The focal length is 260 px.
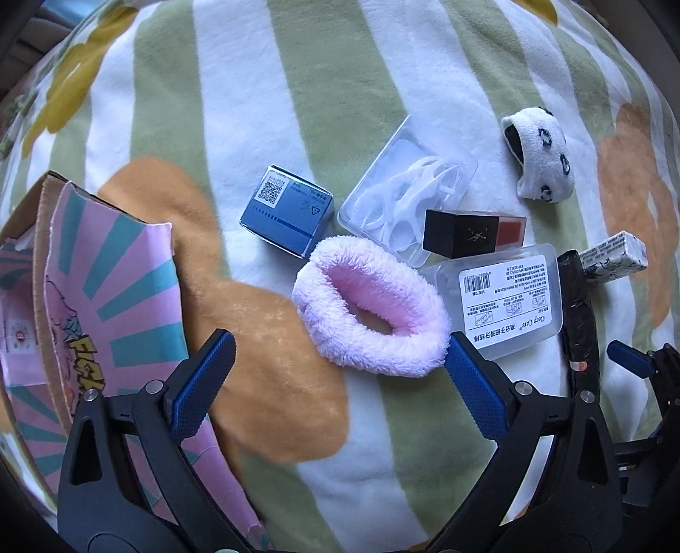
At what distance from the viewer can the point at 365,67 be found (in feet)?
0.469

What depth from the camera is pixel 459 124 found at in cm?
14.4

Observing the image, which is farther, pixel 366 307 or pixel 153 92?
pixel 153 92

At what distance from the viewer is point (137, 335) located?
10.2cm

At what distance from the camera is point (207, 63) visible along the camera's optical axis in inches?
5.50

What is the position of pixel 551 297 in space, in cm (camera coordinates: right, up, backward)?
(12.1, -2.0, -11.3)

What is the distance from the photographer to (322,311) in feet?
0.332

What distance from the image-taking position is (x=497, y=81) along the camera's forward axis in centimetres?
13.9

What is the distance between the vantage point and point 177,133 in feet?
0.476

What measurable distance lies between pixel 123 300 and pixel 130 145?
133 mm

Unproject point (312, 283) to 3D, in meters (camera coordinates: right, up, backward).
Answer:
(-0.011, -0.008, -0.104)

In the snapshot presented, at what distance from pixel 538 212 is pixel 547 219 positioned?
1.1cm

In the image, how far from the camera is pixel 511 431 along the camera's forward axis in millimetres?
49

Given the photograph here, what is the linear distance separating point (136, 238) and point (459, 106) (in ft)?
0.726

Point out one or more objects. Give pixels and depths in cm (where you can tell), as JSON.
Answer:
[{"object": "blue box", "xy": [287, 211], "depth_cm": 11.9}, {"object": "open pink-and-teal cardboard box", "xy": [93, 298]}, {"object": "labelled clear box", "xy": [505, 298]}, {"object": "black-and-red lipstick box", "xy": [471, 232], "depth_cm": 11.1}, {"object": "fluffy pink band", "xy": [369, 306]}]

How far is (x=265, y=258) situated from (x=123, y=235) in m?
0.087

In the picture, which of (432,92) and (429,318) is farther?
(432,92)
